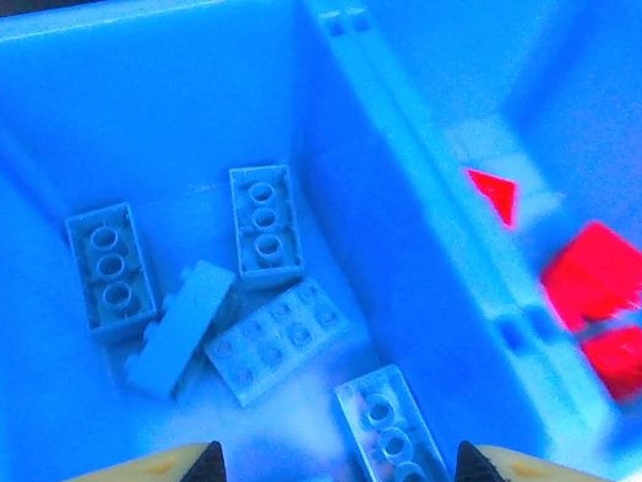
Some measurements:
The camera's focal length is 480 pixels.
Q1. Sweeping across the picture rightward, which of the light blue brick at pixel (401, 460) or the light blue lego at pixel (289, 330) gets touched last?
A1. the light blue brick

Q2. If you sort the light blue lego at pixel (289, 330) and the light blue brick at pixel (401, 460) by x ascending, which is at index 0, the light blue brick at pixel (401, 460) or the light blue lego at pixel (289, 330)?
A2. the light blue lego

Q3. Turn the image a quarter turn counterclockwise. Which of the light blue brick at pixel (401, 460) or the light blue lego at pixel (289, 330) would then be further right?
A3. the light blue brick

Q4. In a y-up frame laid over the photo, is the y component of the offset vector from the light blue brick at pixel (401, 460) toward the light blue lego at pixel (289, 330) negative or positive?
A4. positive

